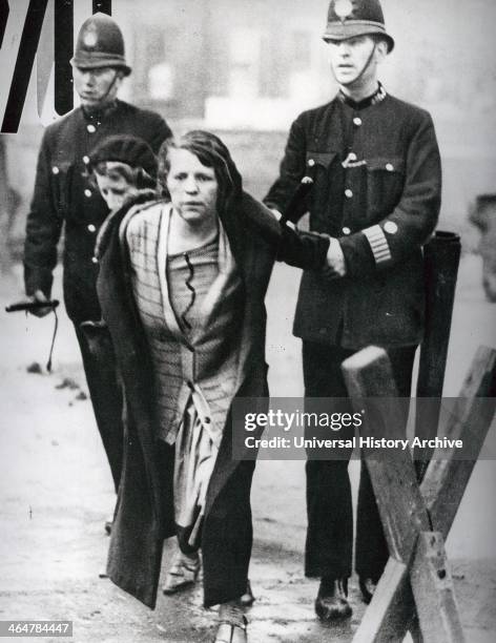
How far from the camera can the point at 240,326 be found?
348 centimetres

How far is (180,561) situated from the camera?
11.8 ft

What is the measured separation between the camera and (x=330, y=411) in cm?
353

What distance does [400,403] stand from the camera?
3.55 meters

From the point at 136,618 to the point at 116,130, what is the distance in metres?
1.66

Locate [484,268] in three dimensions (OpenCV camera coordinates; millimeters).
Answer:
(807, -181, 3551)

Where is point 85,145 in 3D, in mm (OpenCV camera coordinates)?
(-543, -589, 3490)

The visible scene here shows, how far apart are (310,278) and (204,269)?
358 millimetres

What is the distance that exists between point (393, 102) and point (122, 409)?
138cm

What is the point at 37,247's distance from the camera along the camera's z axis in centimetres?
352

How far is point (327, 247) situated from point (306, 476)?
79 centimetres

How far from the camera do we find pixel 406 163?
3.44 m

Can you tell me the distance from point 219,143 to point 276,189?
0.24m

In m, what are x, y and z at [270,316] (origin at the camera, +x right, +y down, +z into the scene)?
(0.08, -0.02, 3.51)

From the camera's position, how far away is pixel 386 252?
3447 mm

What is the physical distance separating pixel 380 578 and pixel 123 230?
1.43 m

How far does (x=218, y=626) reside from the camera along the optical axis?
11.7 feet

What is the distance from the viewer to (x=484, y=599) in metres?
3.68
